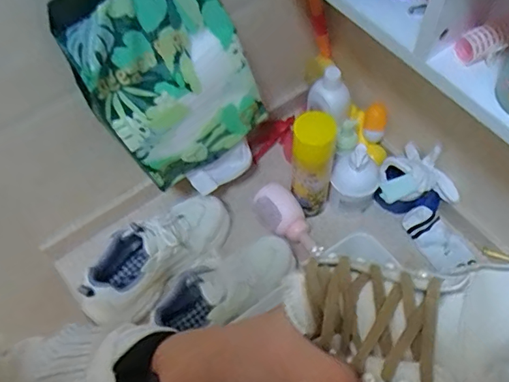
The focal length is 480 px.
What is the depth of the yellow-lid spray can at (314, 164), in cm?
77.3
